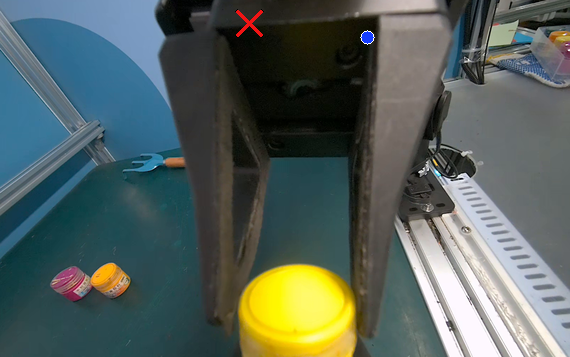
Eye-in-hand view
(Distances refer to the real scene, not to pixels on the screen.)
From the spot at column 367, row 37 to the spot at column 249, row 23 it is 4 centimetres.
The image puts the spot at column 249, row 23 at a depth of 7 centimetres.
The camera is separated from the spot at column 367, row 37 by 7 centimetres.
